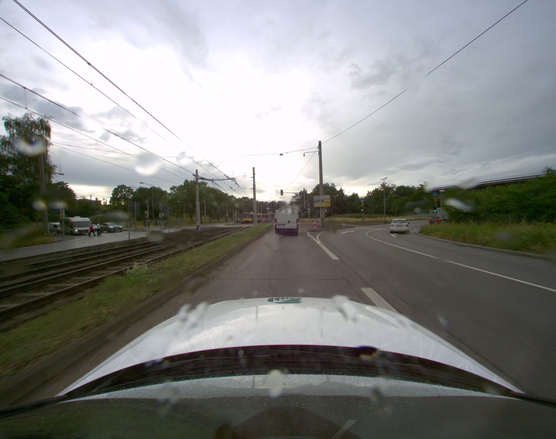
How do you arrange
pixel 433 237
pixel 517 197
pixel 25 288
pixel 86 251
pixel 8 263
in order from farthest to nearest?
pixel 517 197, pixel 433 237, pixel 86 251, pixel 8 263, pixel 25 288

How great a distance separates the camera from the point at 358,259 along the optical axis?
23.9ft

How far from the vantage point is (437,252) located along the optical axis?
8.63 metres

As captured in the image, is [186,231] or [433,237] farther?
[186,231]

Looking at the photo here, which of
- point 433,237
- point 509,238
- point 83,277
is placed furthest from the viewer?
point 433,237

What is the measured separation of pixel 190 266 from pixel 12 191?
4117cm

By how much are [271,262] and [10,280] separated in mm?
7680

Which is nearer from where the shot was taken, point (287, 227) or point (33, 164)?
point (287, 227)

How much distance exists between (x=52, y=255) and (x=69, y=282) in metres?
5.92

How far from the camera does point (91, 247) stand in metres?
11.7

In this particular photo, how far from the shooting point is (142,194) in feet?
262

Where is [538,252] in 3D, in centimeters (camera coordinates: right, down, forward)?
(967, 127, 785)

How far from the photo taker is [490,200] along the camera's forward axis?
2254 cm

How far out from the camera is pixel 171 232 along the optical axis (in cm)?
2351

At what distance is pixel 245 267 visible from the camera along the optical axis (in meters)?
6.52

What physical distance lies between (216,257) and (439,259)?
7.77 metres

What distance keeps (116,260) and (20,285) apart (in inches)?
124

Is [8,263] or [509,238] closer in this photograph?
[8,263]

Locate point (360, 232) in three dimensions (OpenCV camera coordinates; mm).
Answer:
(7965, 1397, 21000)

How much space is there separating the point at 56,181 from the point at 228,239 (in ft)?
137

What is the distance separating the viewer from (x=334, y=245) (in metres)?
10.8

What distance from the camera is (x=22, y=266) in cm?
780

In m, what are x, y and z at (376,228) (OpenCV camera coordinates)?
(12.01, 1.31, 26.53)
